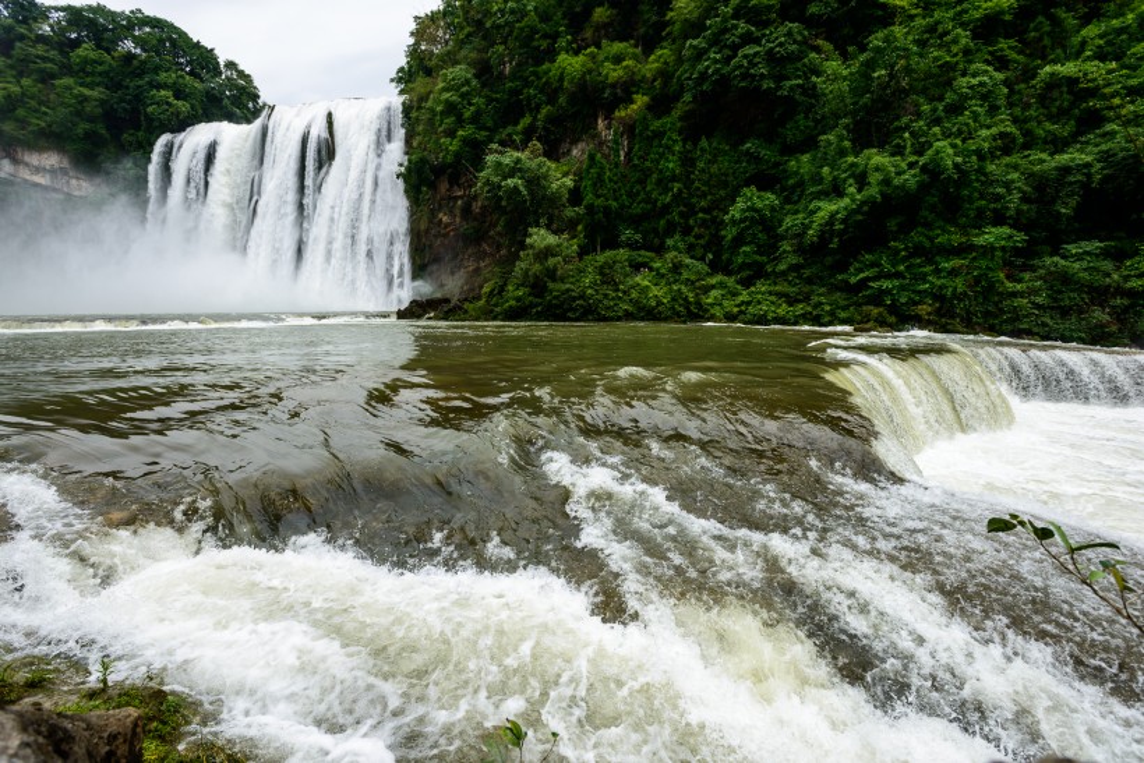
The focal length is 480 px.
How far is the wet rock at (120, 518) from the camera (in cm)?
336.5
